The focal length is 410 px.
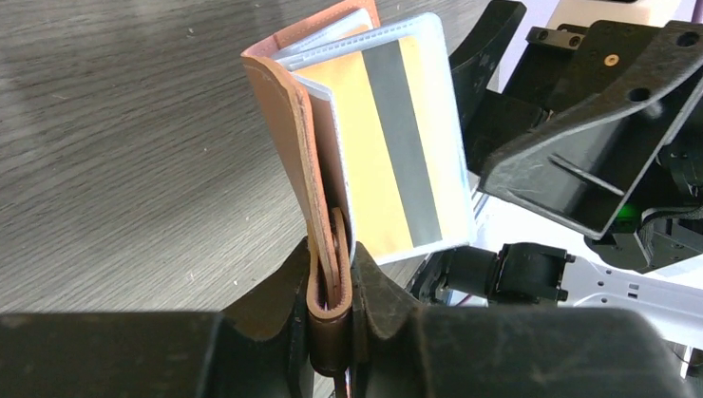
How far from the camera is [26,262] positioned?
136 mm

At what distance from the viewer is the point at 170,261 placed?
7.35 inches

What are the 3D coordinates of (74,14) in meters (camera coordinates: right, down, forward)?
(-0.094, -0.063, 0.134)

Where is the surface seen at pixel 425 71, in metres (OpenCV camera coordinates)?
(0.027, -0.047, 0.152)

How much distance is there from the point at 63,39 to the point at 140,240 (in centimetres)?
8.2

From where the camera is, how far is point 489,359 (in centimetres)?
3.2

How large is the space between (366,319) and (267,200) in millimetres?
172

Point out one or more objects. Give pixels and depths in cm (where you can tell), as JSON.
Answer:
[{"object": "yellow credit card", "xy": [391, 145], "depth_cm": 16.2}, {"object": "holder", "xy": [281, 88]}]

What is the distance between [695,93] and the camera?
0.584 ft

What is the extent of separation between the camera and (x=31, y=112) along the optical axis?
12.9 cm

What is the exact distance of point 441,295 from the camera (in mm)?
543

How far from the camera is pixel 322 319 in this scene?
87 mm

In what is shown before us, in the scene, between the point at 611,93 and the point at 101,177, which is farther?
the point at 611,93

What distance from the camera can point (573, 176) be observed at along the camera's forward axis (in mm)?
179

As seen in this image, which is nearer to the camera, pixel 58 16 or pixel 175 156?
pixel 58 16

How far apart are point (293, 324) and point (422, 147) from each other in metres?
0.107

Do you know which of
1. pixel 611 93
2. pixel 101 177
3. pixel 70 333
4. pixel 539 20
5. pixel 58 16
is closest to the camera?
pixel 70 333

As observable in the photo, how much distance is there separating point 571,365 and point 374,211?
138mm
